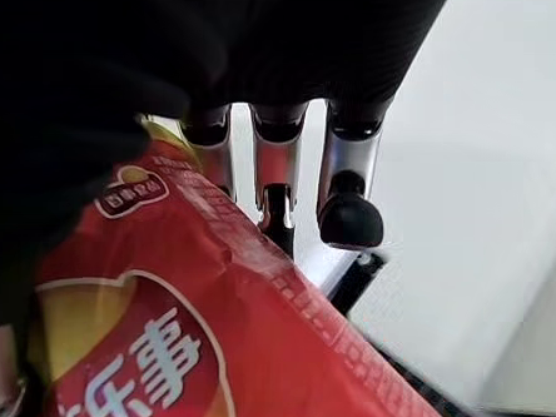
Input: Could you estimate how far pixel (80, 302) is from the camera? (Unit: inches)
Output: 3.1
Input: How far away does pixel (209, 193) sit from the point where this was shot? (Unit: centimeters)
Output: 10.2
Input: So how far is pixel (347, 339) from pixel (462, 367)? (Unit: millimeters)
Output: 576
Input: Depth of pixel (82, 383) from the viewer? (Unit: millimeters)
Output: 74
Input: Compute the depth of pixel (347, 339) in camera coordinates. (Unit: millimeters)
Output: 82
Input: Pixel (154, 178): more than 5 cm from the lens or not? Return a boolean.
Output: true
